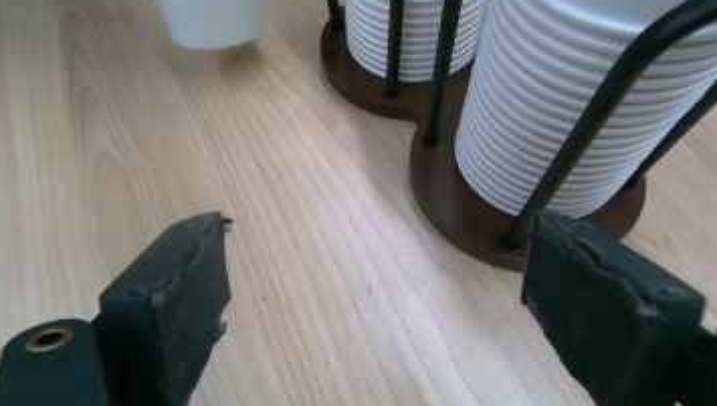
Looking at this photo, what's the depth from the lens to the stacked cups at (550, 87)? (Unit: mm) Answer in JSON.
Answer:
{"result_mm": 139}
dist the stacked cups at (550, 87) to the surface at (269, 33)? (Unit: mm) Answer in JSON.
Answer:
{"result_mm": 204}
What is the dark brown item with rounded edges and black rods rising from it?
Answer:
A holder for the stacks
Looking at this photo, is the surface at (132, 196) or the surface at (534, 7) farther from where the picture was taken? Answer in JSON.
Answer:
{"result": "surface at (132, 196)"}
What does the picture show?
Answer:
It shows a gripper's two dark fingers over a light wooden surface, near stacks of white cups in a holder and another white object.
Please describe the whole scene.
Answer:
A light wood-grain surface holds a dark brown holder with black rods, which keeps two stacks of white cups or lids upright. Part of another white object shows at the top left. The two dark, worn fingers of a gripper come in from the lower left and right.
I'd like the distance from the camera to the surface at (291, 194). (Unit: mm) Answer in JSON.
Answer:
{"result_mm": 220}
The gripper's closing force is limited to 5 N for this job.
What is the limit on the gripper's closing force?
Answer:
5 N
